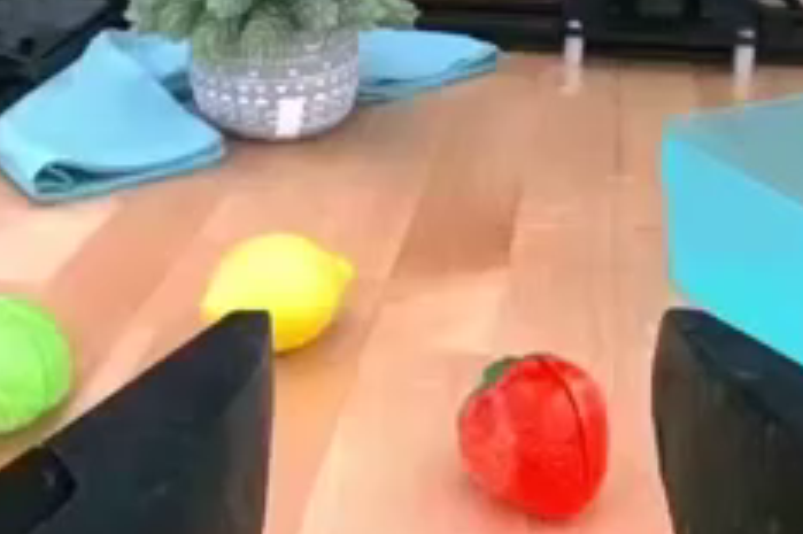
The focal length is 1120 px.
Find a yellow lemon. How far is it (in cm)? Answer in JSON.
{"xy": [277, 277], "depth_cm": 40.3}
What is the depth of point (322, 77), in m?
0.583
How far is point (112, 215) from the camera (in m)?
0.525
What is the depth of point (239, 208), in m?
0.532
